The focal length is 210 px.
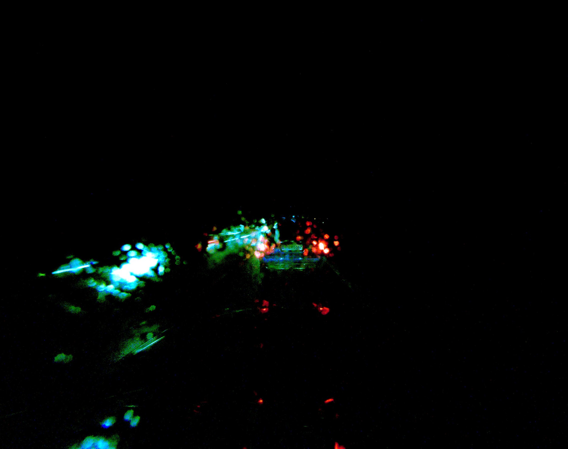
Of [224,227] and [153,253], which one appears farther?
[224,227]

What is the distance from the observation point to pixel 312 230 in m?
5.48

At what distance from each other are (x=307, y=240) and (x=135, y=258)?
418 centimetres

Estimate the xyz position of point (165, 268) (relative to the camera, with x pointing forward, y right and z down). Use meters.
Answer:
(5.26, -3.03, 1.11)

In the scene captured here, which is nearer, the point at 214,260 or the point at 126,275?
the point at 126,275

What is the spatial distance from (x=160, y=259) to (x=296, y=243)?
3.41 m

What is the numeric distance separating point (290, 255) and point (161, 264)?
127 inches

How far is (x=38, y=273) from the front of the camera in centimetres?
563

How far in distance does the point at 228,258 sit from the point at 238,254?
105 centimetres

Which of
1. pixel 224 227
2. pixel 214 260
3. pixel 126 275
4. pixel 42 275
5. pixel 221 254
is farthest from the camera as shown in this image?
pixel 224 227

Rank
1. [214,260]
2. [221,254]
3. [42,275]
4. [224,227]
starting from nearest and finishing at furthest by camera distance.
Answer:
[42,275] → [214,260] → [221,254] → [224,227]

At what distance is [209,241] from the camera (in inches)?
307

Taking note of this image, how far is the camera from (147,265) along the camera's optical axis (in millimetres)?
5065

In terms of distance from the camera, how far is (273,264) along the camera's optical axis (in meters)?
5.36

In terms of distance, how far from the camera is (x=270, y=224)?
18.1 feet

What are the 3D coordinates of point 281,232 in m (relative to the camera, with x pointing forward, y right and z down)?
(5.42, -0.16, 0.24)

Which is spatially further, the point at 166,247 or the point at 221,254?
the point at 221,254

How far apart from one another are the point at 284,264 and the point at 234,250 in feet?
24.5

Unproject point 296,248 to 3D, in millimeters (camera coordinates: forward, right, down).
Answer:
(5436, 215, 650)

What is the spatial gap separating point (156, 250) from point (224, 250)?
204 inches

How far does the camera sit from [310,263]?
5385 mm

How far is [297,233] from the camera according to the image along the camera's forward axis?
5.42 m

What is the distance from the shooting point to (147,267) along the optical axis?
5085 millimetres
